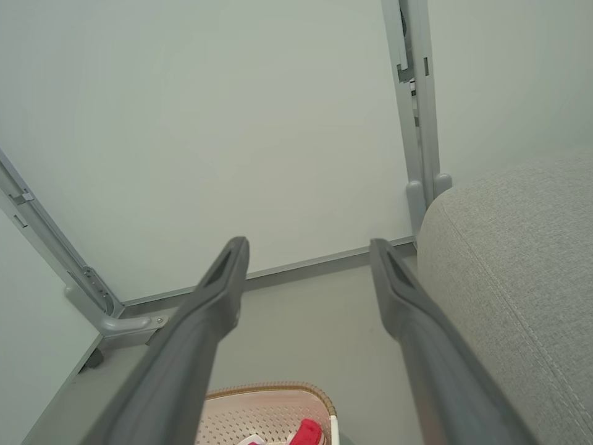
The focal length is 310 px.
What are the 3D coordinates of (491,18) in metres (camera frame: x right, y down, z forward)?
(0.376, -0.393, 0.561)

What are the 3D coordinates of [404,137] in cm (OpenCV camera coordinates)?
(24.6, -19.2, 68.1)

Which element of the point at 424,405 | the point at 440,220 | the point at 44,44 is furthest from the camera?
the point at 44,44

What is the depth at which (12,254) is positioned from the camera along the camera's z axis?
67.0cm

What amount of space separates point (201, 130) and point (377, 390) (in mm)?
657

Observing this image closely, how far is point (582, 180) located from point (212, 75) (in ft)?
2.114

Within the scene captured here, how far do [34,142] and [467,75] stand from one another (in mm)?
1002

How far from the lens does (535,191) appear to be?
0.356m

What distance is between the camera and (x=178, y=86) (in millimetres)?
646

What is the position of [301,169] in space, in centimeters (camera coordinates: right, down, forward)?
(1.3, -12.6, 72.7)

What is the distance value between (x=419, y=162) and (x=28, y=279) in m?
0.962

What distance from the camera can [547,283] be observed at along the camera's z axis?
10.25 inches

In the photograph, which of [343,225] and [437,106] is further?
[343,225]

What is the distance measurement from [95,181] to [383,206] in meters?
0.737

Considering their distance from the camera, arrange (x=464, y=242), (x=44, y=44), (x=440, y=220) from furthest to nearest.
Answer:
(x=44, y=44) > (x=440, y=220) > (x=464, y=242)

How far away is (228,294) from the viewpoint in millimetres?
86

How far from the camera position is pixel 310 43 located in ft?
1.966

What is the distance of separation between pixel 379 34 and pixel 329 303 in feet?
2.043

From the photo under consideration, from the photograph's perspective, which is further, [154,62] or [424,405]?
[154,62]

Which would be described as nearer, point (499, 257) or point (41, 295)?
point (499, 257)

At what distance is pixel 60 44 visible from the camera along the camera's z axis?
609 millimetres

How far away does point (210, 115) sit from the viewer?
2.214 feet

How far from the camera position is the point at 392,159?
70.7cm
